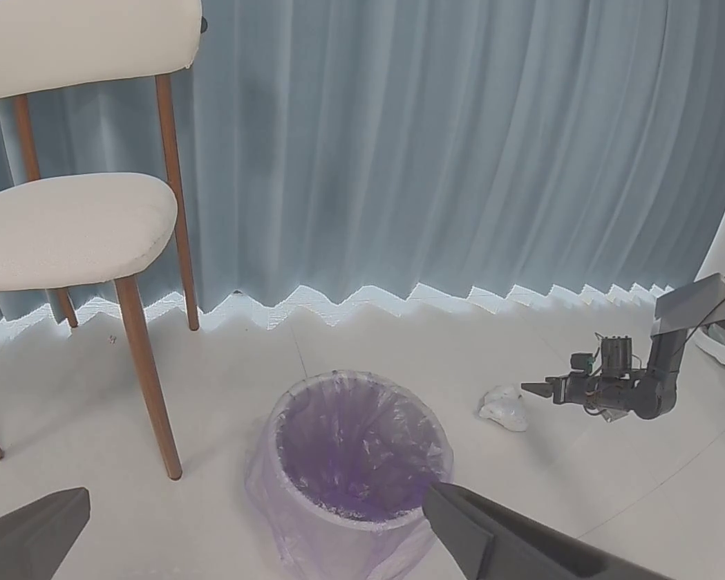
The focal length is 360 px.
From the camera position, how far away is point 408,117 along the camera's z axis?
883mm

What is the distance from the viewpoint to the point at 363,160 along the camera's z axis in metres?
0.816

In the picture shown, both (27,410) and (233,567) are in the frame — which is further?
(27,410)

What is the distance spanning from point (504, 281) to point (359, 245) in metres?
0.590

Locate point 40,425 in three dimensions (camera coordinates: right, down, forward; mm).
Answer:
(-631, 276, 492)

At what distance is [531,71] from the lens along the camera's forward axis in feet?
2.820

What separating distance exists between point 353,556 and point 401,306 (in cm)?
85.4

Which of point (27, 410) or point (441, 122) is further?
point (441, 122)

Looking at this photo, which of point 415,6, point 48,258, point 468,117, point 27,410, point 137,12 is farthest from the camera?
point 468,117

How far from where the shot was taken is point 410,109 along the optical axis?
0.876m

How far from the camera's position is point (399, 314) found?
111.1cm

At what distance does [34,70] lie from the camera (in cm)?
38.5

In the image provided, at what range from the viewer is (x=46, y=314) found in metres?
0.730

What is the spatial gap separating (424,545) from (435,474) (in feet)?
0.285

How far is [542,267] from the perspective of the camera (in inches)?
52.33

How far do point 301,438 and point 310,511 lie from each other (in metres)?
0.136

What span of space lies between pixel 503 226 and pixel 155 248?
3.446 ft

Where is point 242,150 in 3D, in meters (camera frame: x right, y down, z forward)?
(-0.261, -0.329, 0.770)

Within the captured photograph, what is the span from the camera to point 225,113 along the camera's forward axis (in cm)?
69.4

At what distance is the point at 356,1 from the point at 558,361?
3.564 feet

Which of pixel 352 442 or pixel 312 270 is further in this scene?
pixel 312 270

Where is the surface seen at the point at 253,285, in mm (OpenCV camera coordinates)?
(-287, -13, 930)

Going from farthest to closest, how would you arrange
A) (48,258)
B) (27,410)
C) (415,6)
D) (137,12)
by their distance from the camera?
(415,6)
(27,410)
(137,12)
(48,258)
